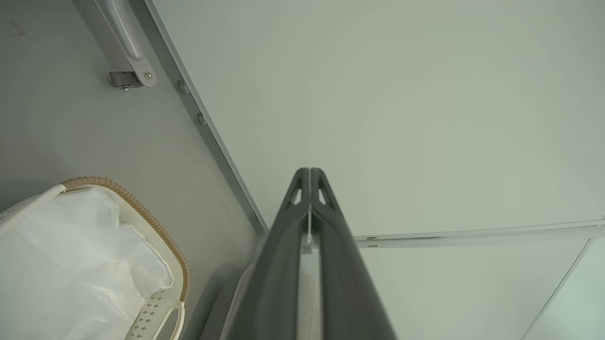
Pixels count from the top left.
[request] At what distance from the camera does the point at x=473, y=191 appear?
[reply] 66.2 centimetres
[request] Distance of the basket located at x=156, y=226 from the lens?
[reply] 38.6 centimetres
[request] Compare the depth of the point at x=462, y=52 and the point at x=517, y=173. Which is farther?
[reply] the point at x=517, y=173
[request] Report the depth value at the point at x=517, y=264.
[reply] 78.2 centimetres
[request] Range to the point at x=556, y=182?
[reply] 59.0 centimetres
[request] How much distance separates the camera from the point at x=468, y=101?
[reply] 52.2 centimetres
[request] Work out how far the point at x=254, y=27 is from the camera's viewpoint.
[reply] 51.7 centimetres
